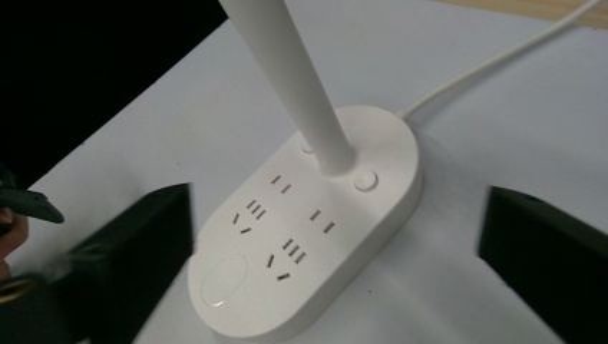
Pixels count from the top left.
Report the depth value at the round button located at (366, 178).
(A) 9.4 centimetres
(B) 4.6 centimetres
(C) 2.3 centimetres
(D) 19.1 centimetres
D
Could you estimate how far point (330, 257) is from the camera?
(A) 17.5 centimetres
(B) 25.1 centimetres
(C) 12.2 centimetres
A
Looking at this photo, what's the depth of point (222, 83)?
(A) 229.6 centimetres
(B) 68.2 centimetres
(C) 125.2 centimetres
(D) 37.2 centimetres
D
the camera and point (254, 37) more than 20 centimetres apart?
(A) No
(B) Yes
A
